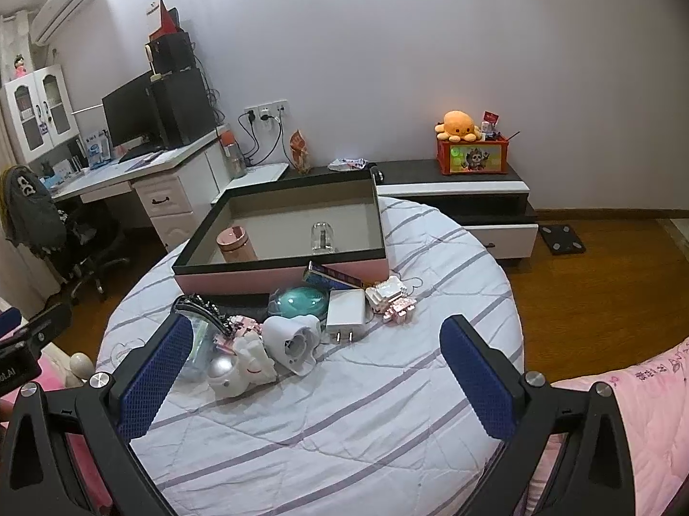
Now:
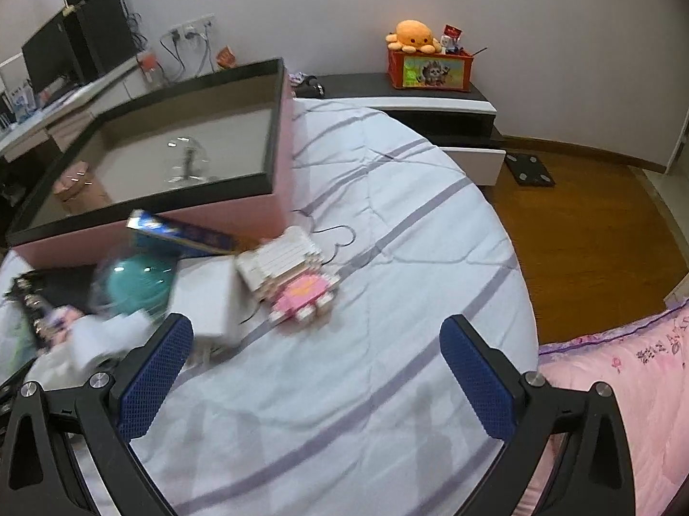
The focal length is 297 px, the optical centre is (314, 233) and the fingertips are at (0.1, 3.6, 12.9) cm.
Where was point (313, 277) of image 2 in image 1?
[405, 299]
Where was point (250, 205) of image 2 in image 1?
[371, 264]
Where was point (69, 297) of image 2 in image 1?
[237, 311]
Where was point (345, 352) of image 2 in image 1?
[419, 334]
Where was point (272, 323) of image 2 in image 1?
[384, 321]
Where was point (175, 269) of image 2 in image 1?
[329, 294]
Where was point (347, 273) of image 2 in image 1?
[419, 299]
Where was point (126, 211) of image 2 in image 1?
[288, 263]
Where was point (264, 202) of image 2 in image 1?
[380, 262]
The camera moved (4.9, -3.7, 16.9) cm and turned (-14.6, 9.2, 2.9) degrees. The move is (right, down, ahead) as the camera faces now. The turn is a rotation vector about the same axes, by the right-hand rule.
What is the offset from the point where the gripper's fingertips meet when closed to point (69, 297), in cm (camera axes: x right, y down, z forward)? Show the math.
In image 1: (237, 311)
Lens distortion: too large to triangulate
Estimated depth ≈ 17.3 cm
Right of the camera ≈ -19.6 cm
Down from the camera ≈ 5.1 cm
Offset = (right, down, depth) - fingertips = (-19.6, 5.1, 17.3) - (0.1, 3.6, 12.9) = (-19.7, 1.5, 4.4) cm
Between the fingers? no
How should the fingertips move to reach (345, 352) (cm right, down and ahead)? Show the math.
In image 1: (419, 334)
Lens distortion: too large to triangulate
Estimated depth ≈ 14.1 cm
Right of the camera ≈ 1.6 cm
Down from the camera ≈ 6.0 cm
Offset = (right, down, depth) - fingertips = (1.6, 6.0, 14.1) - (0.1, 3.6, 12.9) = (1.5, 2.4, 1.2) cm
Between the fingers? no
